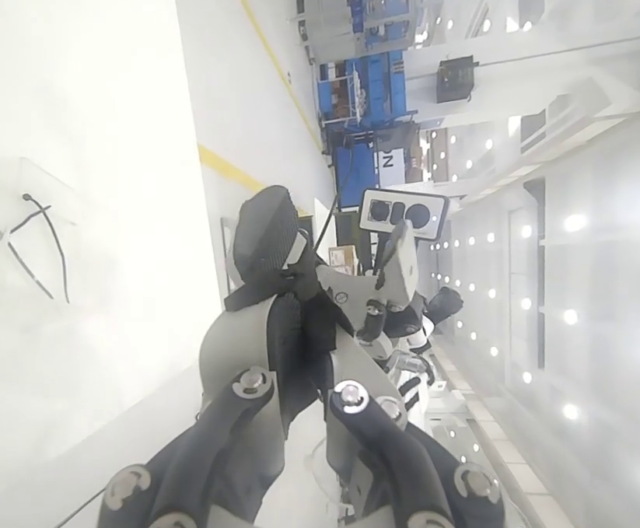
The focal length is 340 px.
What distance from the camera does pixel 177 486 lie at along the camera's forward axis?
63 millimetres

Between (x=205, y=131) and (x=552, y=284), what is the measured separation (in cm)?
569.8

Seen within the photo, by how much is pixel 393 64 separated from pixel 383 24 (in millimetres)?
603

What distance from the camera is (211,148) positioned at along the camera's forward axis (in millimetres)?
2151

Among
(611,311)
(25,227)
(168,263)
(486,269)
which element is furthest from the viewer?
(486,269)

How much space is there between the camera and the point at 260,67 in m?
3.206

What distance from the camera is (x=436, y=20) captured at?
5.887 m

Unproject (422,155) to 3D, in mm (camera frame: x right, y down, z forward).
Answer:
(1859, -1913, 6705)

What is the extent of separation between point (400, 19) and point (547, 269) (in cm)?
429.0

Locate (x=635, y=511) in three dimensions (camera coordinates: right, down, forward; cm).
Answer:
(384.2, 303.2, 396.9)

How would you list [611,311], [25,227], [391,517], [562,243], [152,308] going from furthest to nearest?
[562,243] → [611,311] → [152,308] → [25,227] → [391,517]

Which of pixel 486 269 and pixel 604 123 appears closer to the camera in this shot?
pixel 604 123

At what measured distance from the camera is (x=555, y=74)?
5.220m

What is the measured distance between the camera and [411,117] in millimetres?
5946

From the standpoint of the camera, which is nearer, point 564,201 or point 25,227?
point 25,227

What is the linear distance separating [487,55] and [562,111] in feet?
4.380

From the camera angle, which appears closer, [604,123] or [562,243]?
[604,123]

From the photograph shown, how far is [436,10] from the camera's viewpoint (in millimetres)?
5798

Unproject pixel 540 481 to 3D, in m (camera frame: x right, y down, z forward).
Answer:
(3.482, 3.466, 5.167)

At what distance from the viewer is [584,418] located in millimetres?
4752

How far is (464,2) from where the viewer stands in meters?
5.835

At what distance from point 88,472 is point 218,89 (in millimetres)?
2191

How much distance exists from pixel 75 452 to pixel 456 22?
7086 mm
